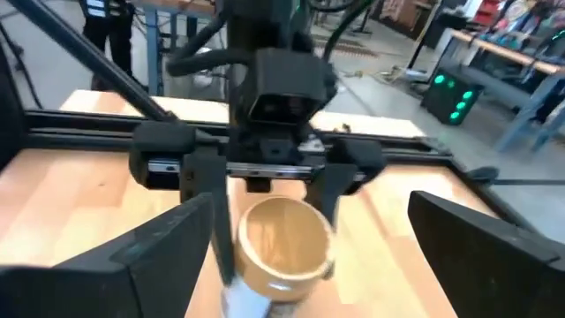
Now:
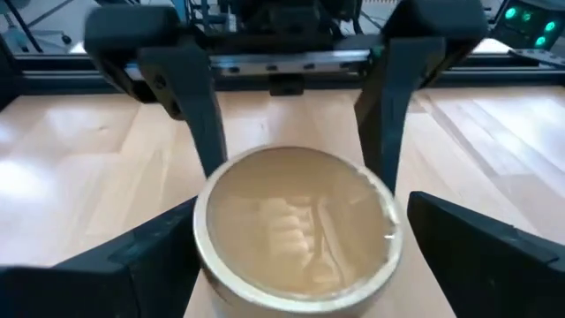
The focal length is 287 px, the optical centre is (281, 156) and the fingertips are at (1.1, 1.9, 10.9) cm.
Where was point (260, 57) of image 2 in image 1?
[248, 165]
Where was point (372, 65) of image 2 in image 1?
[314, 177]
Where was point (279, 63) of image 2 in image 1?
[260, 170]
